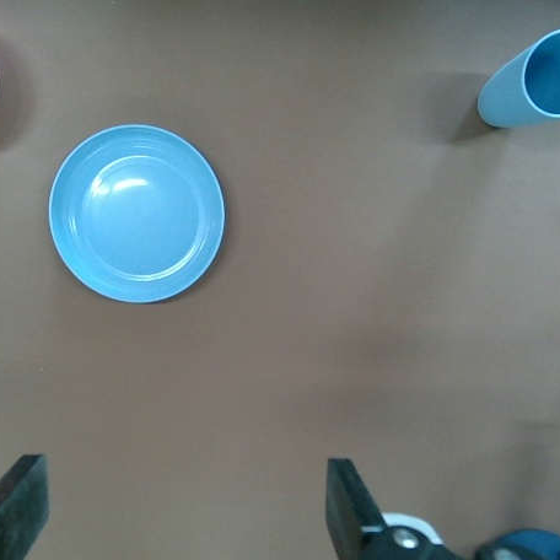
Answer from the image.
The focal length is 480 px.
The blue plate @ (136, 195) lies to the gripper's left.
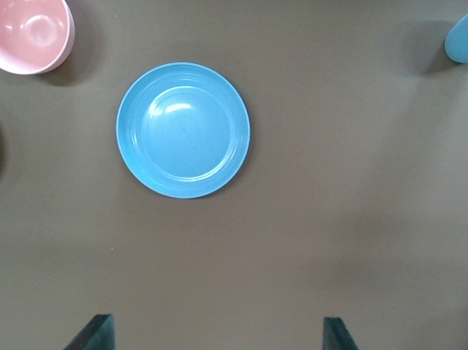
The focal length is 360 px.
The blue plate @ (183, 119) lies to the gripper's left.
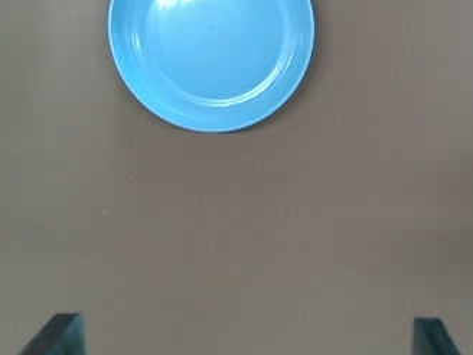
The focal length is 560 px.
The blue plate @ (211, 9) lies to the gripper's left.
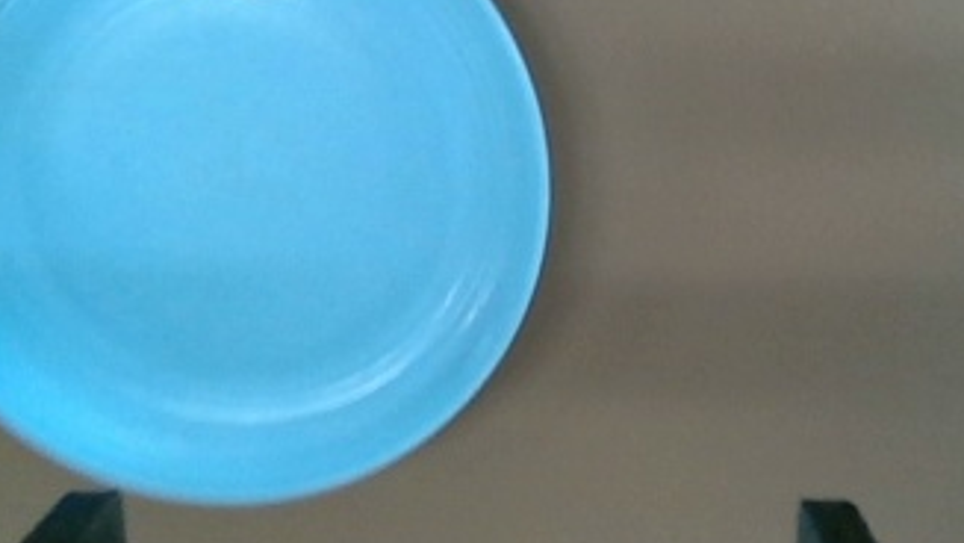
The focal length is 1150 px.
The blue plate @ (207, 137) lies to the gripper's left.
